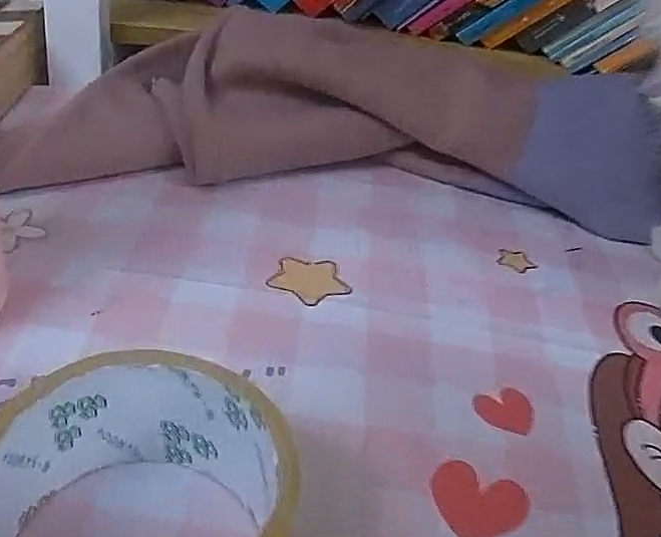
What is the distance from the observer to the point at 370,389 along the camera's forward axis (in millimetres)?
271

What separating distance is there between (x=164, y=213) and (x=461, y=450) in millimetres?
182

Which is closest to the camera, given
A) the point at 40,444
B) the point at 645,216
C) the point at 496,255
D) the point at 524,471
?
the point at 40,444

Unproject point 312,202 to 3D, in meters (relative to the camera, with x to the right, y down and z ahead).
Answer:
(-0.009, -0.033, 0.378)

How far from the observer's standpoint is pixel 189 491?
220 mm

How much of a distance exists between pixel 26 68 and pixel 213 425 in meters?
0.339

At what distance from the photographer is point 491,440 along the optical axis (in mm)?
259

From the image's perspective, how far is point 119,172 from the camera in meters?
0.376

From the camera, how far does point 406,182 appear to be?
0.413m

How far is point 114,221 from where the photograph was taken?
33.9cm

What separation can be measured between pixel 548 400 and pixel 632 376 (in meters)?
0.051

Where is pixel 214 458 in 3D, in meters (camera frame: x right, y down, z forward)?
(-0.035, 0.057, 0.220)

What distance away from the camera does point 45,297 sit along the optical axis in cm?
28.7

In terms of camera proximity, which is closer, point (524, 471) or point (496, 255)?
point (524, 471)

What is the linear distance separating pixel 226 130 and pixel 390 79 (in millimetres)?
96

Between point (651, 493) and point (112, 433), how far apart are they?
19.1 centimetres

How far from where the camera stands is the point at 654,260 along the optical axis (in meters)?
0.395

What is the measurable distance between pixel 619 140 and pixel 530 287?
11.7cm

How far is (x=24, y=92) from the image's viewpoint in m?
0.449

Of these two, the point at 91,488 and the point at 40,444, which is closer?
the point at 40,444

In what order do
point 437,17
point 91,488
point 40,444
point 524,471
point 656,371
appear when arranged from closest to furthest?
point 40,444 < point 91,488 < point 524,471 < point 656,371 < point 437,17

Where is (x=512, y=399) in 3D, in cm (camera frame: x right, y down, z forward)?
(7.0, 4.8, 27.9)

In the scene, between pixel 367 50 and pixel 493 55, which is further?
pixel 493 55
